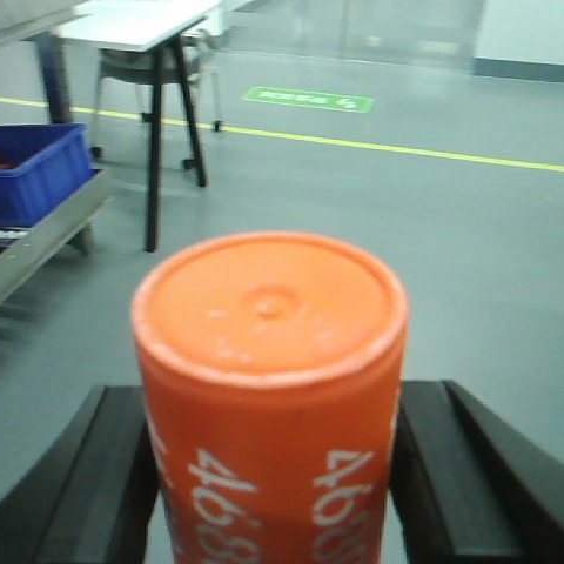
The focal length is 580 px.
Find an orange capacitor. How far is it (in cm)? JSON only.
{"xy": [269, 389], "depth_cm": 7.7}
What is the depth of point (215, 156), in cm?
282.1
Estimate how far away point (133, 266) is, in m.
2.030
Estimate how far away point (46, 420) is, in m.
1.459
